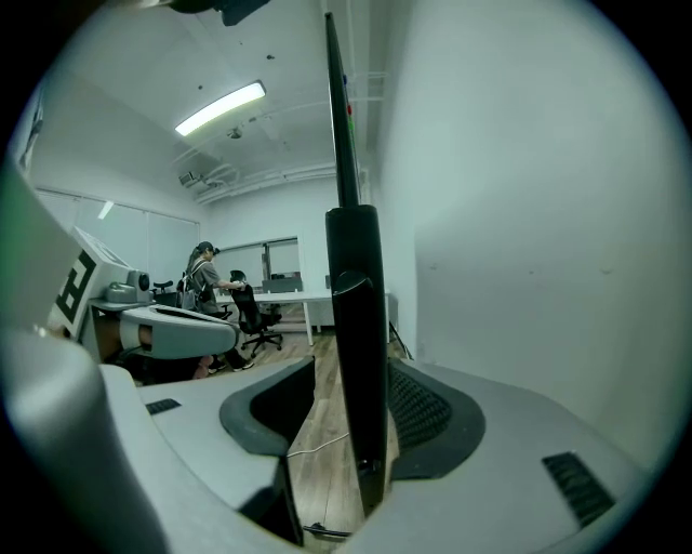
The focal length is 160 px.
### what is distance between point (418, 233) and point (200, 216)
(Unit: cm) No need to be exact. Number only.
429

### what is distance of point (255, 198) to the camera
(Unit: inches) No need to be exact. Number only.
116

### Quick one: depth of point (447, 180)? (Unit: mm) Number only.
756

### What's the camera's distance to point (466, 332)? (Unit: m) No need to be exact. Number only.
0.71

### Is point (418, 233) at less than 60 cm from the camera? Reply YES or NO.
NO.

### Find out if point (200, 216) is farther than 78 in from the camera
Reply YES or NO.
YES.

